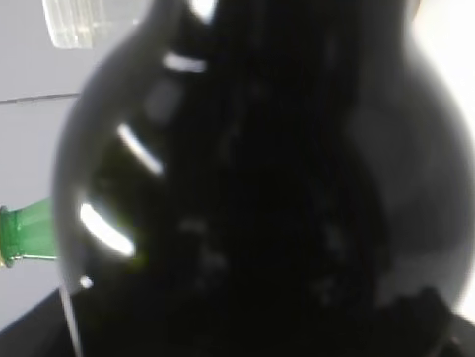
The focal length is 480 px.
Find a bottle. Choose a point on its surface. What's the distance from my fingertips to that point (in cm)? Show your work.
Where the fingertips would meet: pixel (239, 296), depth ≈ 12.0 cm
Bottle: pixel (1, 238), depth ≈ 24.9 cm
Forward = object depth - fingertip depth = 24.9 - 12.0 = 12.9 cm
Right of the fingertips ≈ -11.9 cm
Down from the fingertips ≈ 0.5 cm
Distance = sqrt(forward^2 + right^2 + down^2) = sqrt(12.9^2 + (-11.9)^2 + 0.5^2) = 17.6 cm
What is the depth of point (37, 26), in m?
0.41
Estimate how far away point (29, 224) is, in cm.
25.3
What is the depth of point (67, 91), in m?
0.44
